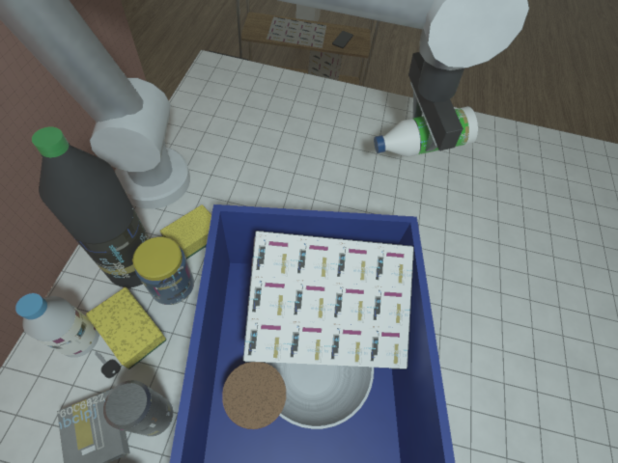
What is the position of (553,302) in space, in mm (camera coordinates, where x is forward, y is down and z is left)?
(719, 131, -451)

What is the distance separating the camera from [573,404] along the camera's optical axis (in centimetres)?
62.7

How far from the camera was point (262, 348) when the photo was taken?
0.495 metres

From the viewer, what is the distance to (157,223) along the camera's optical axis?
0.731 metres

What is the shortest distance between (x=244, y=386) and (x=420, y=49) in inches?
20.14

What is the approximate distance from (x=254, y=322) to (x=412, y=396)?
0.779 ft

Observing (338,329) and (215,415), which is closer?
(338,329)

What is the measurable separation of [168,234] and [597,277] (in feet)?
2.657

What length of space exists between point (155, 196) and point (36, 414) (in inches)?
14.95

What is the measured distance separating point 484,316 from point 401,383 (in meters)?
0.221

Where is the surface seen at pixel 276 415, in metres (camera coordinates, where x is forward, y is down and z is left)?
(0.520, 0.245, 0.043)

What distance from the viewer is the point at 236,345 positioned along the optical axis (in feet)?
2.052

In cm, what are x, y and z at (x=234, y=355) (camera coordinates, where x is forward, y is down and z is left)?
(61.7, 19.6, 11.8)

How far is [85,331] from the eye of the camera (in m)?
0.571

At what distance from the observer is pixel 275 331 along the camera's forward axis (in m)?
0.499

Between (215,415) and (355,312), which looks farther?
(215,415)

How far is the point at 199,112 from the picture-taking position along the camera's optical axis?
0.889m

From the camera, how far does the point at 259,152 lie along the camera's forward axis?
0.843 meters

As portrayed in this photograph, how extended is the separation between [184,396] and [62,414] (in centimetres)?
23.7

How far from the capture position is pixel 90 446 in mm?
518

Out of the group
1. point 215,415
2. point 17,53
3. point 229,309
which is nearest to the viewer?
point 215,415

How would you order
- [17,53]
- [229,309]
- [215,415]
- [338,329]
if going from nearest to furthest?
[338,329] < [215,415] < [229,309] < [17,53]
